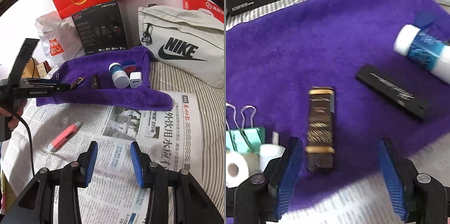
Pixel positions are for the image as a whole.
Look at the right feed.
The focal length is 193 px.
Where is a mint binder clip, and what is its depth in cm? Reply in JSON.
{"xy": [243, 135], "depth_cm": 14.9}
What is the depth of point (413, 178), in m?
0.077
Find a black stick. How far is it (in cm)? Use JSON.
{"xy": [393, 92], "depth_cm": 17.5}
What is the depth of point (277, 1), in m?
0.295
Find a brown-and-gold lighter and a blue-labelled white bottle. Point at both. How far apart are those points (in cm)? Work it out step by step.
Brown-and-gold lighter: at (321, 129), depth ≈ 16.0 cm
Blue-labelled white bottle: at (434, 53), depth ≈ 17.4 cm
Difference in the image plane ≈ 13.2 cm
Depth difference = 17.4 - 16.0 = 1.4 cm
Straight-line distance = √(difference in the image plane² + depth difference²) = √(13.2² + 1.4²) = 13.3 cm
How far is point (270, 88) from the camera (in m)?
0.196
